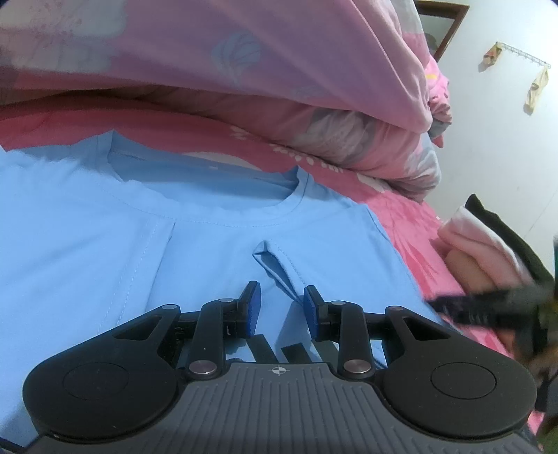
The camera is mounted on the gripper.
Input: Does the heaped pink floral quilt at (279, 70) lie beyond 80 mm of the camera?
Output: yes
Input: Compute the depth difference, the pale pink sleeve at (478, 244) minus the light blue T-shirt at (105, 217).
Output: 217 mm farther.
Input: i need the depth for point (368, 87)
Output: About 218 mm.
